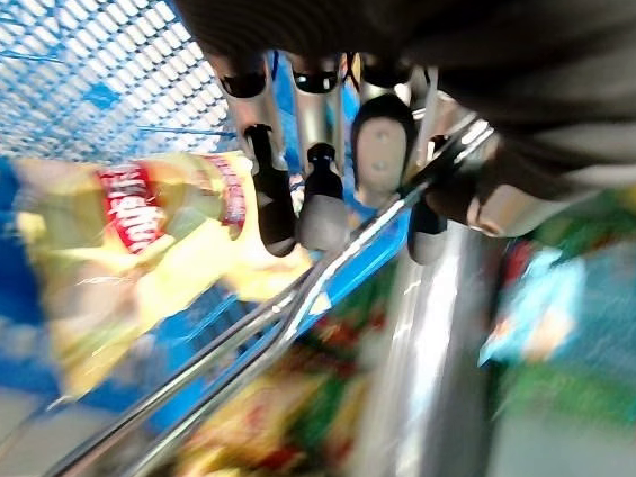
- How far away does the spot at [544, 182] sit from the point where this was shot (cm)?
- Roughly 7.3 cm.
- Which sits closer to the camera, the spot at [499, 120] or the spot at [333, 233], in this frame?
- The spot at [499, 120].
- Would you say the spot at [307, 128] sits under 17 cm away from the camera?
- Yes.
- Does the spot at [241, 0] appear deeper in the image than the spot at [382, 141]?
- No.
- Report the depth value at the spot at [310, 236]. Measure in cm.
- Roughly 11.1 cm.
